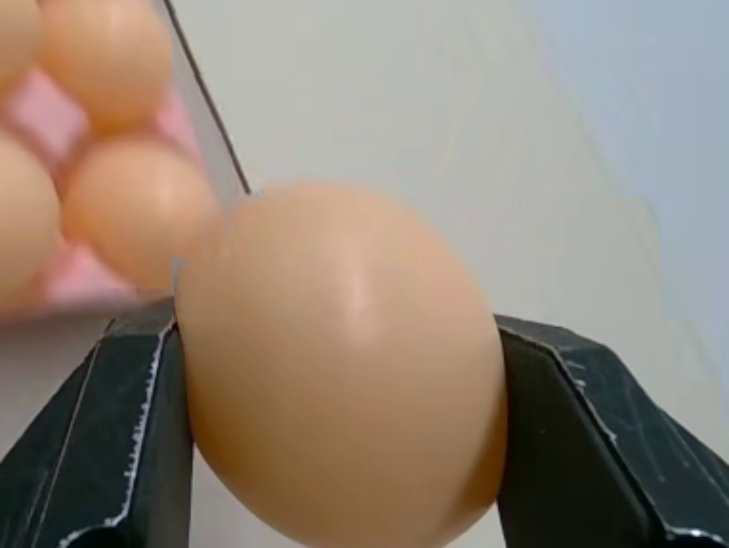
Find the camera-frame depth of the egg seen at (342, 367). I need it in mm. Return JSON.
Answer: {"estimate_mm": 80}
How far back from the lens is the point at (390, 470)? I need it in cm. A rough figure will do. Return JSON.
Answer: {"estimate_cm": 8}
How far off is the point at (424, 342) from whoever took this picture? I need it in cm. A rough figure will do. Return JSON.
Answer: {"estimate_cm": 8}
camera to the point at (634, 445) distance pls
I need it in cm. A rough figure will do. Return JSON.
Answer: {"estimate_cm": 7}
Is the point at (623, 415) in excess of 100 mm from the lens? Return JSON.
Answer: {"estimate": false}
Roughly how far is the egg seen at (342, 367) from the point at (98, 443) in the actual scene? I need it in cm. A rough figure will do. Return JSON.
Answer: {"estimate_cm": 3}
